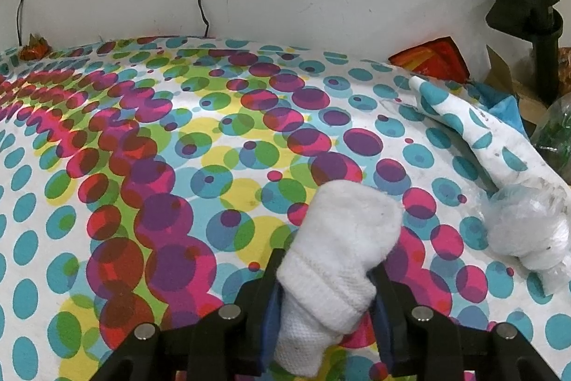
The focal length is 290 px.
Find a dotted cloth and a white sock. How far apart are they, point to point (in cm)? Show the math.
Dotted cloth: at (142, 163), depth ≈ 15.2 cm
White sock: at (337, 261), depth ≈ 8.9 cm
Gap in the image plane ≈ 12.2 cm
Depth gap = 15.2 - 8.9 = 6.3 cm
Distance = sqrt(gap in the image plane^2 + depth gap^2) = sqrt(12.2^2 + 6.3^2) = 13.7 cm
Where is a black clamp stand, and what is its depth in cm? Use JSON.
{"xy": [541, 37], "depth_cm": 17.4}
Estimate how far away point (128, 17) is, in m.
0.240
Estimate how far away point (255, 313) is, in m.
0.077
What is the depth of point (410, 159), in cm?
19.2
